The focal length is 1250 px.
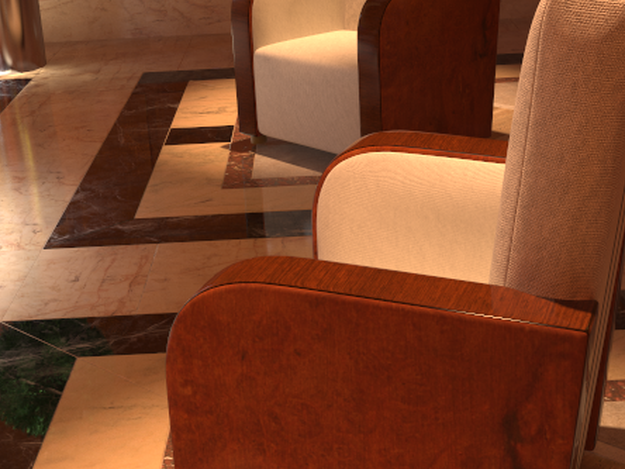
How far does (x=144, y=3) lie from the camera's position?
21.1 ft

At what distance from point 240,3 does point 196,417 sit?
2.75 meters

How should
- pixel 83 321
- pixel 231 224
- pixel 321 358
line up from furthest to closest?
1. pixel 231 224
2. pixel 83 321
3. pixel 321 358

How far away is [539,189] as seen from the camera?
1530 mm

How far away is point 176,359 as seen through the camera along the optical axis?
1.68 m

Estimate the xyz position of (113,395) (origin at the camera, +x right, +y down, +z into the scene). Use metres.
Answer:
(-0.42, 0.34, 2.65)

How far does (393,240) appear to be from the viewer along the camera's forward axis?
7.20ft

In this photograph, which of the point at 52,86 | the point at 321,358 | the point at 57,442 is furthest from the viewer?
the point at 52,86

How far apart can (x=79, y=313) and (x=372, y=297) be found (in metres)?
1.65

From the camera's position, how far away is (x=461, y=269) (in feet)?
7.13

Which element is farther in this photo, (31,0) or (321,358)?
(31,0)

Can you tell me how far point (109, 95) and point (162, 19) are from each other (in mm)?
1297

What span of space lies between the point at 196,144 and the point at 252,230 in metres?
0.98

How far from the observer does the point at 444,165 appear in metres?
2.13

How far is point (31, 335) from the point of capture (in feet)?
9.72

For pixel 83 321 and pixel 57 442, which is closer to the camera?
pixel 57 442

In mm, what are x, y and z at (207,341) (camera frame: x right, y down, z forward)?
(-139, 142, 1656)

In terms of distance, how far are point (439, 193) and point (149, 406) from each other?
83 centimetres

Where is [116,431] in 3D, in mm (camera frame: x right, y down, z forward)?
(-392, 393, 2494)

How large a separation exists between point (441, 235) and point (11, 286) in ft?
4.92

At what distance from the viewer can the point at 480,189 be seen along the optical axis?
2108 mm

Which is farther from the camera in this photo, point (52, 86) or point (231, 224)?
point (52, 86)

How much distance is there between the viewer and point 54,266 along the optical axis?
339cm
